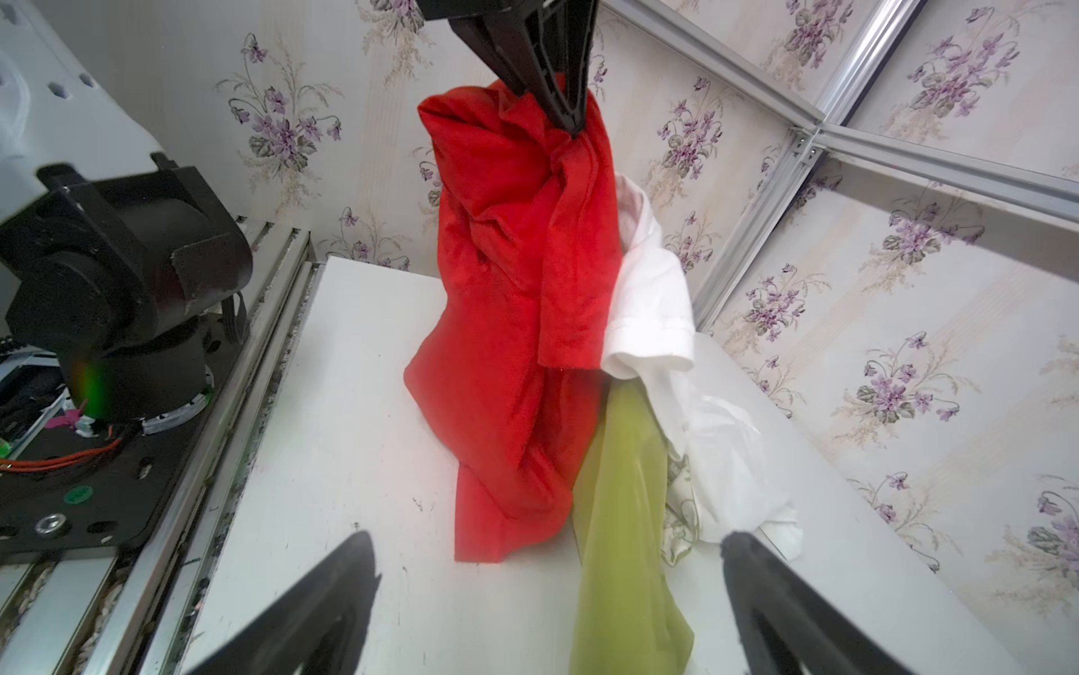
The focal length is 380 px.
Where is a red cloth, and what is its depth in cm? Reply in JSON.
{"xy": [503, 378], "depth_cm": 23.3}
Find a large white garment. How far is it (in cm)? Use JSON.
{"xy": [725, 498], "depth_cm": 34.6}
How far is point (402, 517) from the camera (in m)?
0.27
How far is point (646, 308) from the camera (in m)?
0.20
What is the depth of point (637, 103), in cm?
56.1
